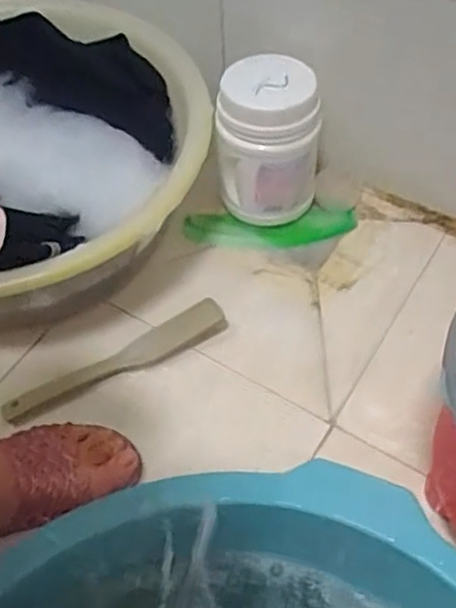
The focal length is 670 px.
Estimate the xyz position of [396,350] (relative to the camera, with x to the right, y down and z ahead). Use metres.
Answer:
(0.169, 0.047, 0.666)

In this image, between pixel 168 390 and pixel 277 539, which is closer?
pixel 277 539

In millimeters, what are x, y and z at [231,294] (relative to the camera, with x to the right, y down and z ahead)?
(4, -10, 723)

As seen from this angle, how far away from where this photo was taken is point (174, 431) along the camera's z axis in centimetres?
63.9

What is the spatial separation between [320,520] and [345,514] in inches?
0.60

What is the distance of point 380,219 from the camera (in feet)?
2.547

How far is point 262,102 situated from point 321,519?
1.393 feet

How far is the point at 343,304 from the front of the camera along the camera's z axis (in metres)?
0.715

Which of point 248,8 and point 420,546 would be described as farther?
point 248,8

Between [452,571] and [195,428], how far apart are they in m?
0.319

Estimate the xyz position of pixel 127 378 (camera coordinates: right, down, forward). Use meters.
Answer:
(-0.098, 0.073, 0.653)

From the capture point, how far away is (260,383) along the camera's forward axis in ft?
2.164

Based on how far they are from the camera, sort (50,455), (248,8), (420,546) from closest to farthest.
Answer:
(420,546) < (50,455) < (248,8)

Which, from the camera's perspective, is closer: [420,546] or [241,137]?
[420,546]

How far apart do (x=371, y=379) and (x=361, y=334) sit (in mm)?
54

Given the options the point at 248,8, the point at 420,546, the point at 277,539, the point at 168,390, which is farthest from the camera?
the point at 248,8

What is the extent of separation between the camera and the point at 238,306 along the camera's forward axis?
71.5cm

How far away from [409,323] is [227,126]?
0.278 m

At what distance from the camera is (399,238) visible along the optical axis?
761 mm

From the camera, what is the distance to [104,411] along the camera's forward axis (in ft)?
2.109

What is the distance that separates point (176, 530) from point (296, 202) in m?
0.465

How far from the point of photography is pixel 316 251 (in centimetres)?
76.3

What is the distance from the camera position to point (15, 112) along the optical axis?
31.44 inches
